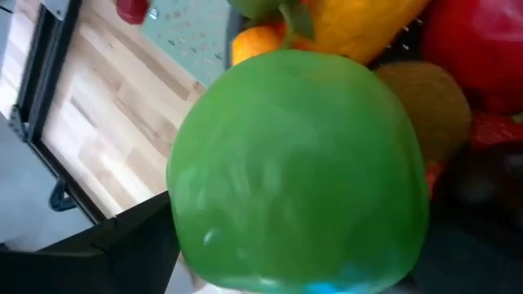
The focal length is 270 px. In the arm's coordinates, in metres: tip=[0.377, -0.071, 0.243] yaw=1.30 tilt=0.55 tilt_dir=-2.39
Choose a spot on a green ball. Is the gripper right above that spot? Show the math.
Green ball: pixel (295, 163)
Spot straight below the gripper: (288, 195)
Error right in the picture: about 0.020 m
Error up in the picture: about 0.019 m
Picture right, in the arm's axes = (cos(yaw), sin(yaw)) = (cos(1.30), sin(1.30)) = (0.267, 0.964)
Picture up, in the arm's axes = (-sin(yaw), cos(yaw)) = (-0.964, 0.267)
Move = error right * picture right + error up * picture up = 0.020 * (0.267, 0.964) + 0.019 * (-0.964, 0.267) = (-0.013, 0.024) m
Target = tip + move = (0.377, -0.071) + (-0.013, 0.024) = (0.364, -0.047) m
Length of the move = sqrt((-0.013)^2 + 0.024^2) = 0.027 m
Lined up (within 0.02 m)? 0.027 >= 0.02, so no
